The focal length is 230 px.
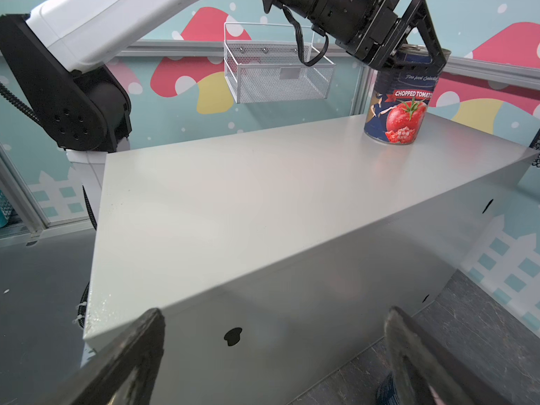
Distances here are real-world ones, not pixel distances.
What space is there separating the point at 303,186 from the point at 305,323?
0.131 meters

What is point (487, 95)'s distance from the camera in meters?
0.509

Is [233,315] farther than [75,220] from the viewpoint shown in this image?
No

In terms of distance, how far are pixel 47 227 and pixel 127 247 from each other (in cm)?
72.3

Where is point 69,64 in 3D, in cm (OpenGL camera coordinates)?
(-21.4, 13.9, -24.7)

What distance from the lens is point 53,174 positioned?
2.035 ft

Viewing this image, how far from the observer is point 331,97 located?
2.613 feet

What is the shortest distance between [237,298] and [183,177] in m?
0.130

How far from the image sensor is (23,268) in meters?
0.567

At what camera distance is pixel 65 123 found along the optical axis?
26.8 cm

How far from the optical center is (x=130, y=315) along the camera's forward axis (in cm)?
13.3

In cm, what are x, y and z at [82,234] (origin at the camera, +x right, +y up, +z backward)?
(-51.0, -8.1, -65.4)

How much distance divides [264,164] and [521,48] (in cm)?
59.1

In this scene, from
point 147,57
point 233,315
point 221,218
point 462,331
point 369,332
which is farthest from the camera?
point 147,57

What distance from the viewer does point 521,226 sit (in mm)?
501

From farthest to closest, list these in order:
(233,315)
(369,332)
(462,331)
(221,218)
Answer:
(462,331) → (369,332) → (221,218) → (233,315)

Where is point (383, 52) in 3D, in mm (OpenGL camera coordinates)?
(121, 149, -239)

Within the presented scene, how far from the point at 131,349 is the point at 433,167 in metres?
0.320

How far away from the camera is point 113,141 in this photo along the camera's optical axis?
29.2 cm

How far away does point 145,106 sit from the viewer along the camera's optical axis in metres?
0.604

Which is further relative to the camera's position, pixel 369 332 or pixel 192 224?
pixel 369 332

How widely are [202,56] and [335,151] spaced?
0.484 m

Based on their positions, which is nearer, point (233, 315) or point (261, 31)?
point (233, 315)
